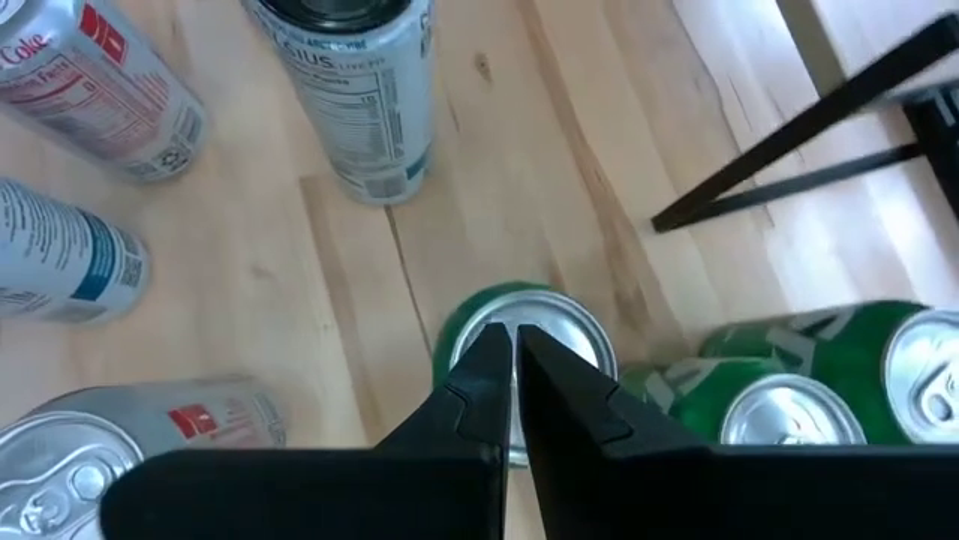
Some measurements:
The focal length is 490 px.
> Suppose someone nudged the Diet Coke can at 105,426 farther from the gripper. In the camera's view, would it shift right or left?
left
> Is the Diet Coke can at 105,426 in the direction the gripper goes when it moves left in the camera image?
yes
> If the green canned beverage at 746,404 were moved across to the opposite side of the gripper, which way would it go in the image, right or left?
left
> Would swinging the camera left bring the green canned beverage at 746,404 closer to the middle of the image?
no
